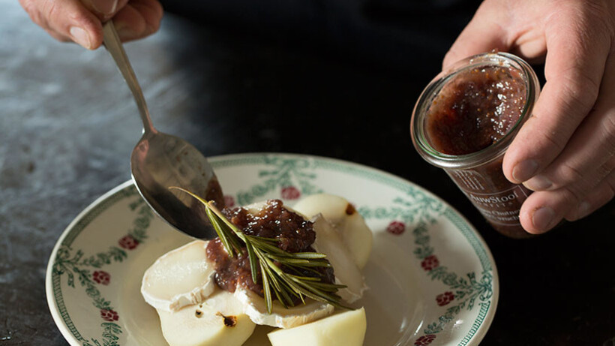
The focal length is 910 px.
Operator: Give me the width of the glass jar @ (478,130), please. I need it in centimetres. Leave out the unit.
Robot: 5.8
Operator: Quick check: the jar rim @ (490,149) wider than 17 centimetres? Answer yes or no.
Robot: no
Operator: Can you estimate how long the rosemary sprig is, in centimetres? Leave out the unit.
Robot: 10.4
